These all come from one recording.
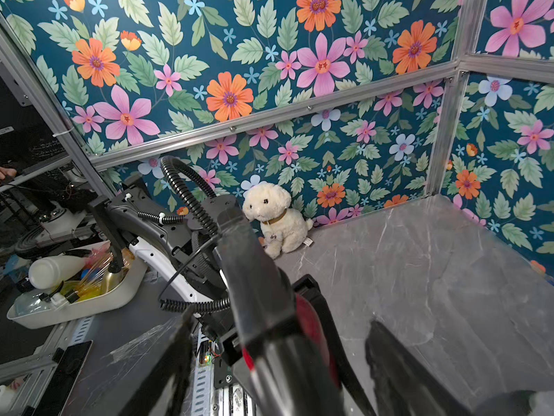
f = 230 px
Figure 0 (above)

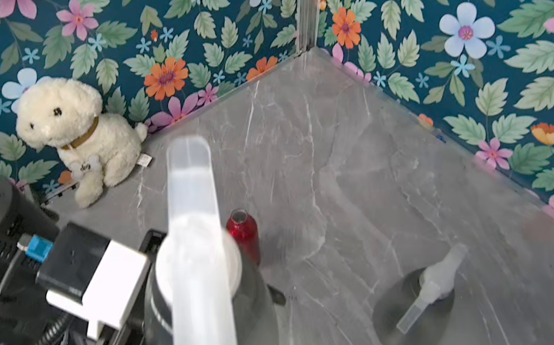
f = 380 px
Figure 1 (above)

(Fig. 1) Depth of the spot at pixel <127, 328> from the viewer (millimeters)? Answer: Approx. 208 millimetres
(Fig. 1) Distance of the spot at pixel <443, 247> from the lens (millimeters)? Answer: Approx. 651 millimetres
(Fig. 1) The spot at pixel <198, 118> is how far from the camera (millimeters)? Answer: Approx. 812 millimetres
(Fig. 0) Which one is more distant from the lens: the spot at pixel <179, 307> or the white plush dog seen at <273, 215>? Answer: The white plush dog seen at <273, 215>
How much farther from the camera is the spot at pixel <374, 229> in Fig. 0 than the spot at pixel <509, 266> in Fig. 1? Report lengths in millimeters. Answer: 135 millimetres
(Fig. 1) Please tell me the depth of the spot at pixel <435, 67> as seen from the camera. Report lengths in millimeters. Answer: Approx. 741 millimetres
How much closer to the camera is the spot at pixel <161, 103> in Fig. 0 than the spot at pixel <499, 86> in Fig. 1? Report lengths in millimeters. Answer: 113 millimetres
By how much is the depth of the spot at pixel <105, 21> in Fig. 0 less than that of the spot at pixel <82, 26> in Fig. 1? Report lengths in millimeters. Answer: 132 millimetres
